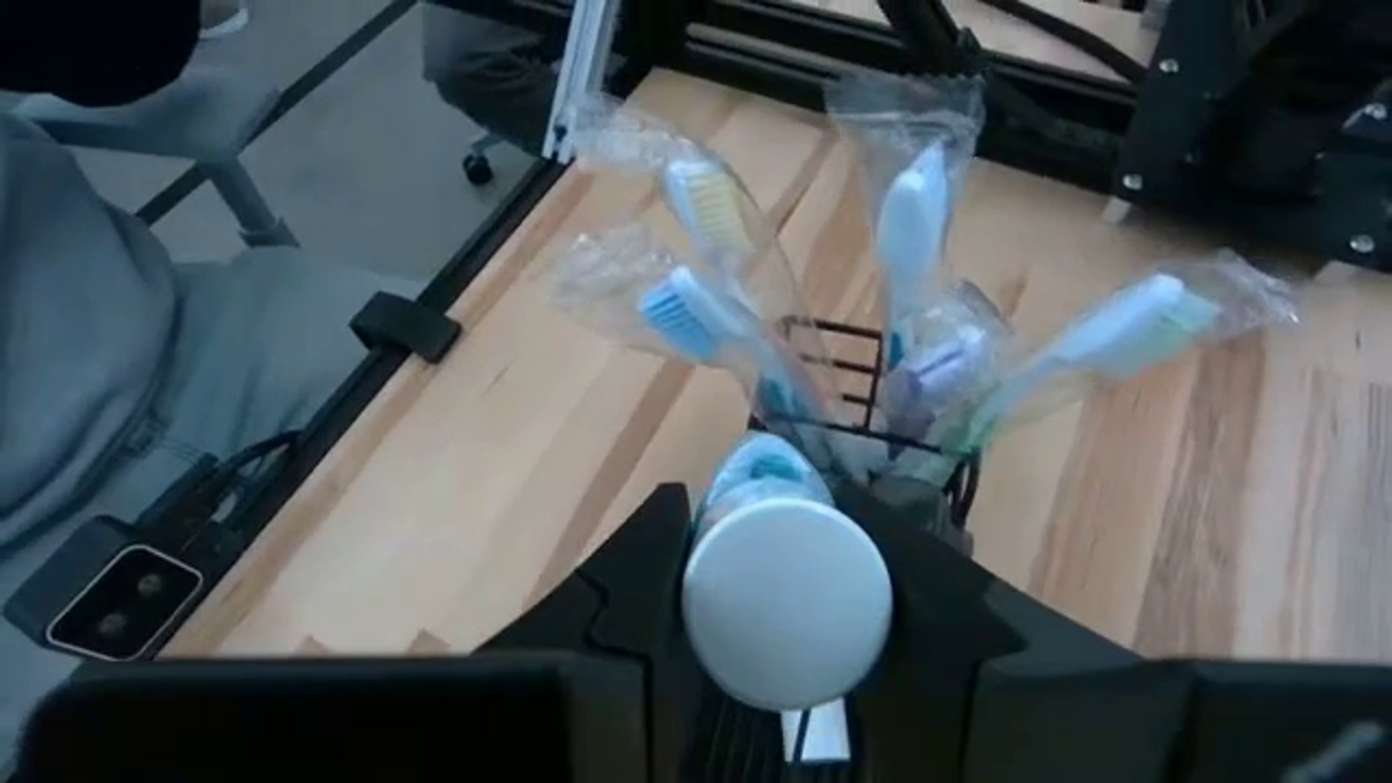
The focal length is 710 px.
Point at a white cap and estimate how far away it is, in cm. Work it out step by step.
Position in the image: (786, 583)
Endpoints: (787, 499), (787, 707)
Size in the image = 707 − 499 = 208 px
Physical size ≈ 2.2 cm
Distance = focal length × physical size / size in the image = 710 × 2.2 / 208 = 7.5 cm
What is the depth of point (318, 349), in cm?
60.9
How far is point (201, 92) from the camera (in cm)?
61.6
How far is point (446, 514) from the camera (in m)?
0.328
